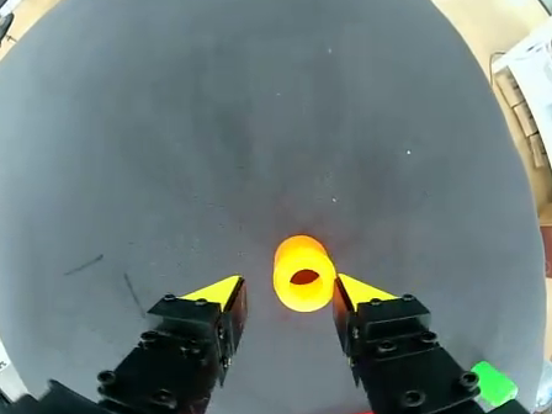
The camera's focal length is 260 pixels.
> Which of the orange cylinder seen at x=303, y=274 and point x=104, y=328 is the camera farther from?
point x=104, y=328
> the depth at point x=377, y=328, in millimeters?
68
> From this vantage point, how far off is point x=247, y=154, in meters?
0.161
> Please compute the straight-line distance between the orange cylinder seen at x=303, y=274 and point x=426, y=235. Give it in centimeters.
10.1
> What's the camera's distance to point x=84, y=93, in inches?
6.6
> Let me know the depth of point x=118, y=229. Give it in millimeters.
163
